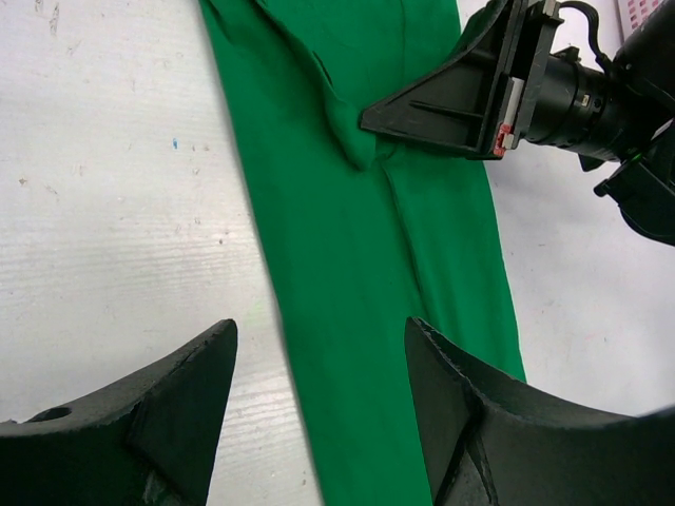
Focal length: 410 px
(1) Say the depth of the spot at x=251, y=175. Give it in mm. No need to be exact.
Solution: 259
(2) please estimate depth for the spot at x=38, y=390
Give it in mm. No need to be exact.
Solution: 195
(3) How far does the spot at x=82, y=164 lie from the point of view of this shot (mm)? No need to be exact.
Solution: 216
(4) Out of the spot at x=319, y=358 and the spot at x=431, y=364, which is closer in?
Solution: spot at x=431, y=364
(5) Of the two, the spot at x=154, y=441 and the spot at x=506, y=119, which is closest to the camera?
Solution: spot at x=154, y=441
